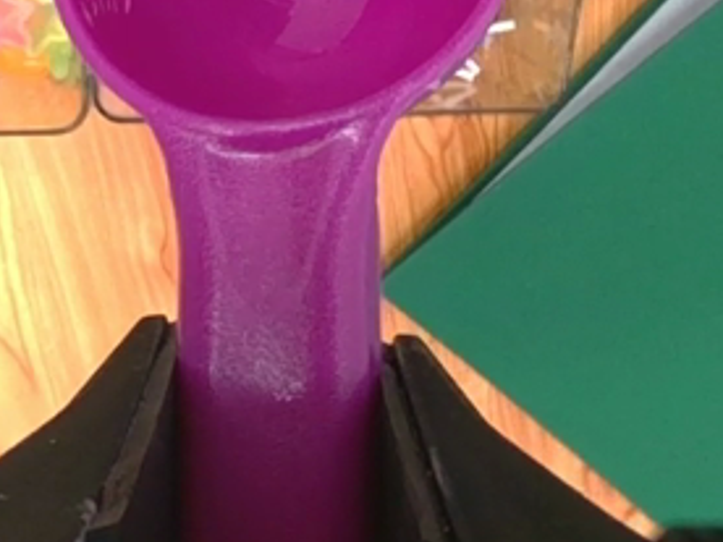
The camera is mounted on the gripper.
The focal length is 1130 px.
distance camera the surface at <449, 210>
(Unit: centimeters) ~46 cm
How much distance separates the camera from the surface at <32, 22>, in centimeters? ~35 cm
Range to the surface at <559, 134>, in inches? ~17 in
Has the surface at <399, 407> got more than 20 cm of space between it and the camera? no
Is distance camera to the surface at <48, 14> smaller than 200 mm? no
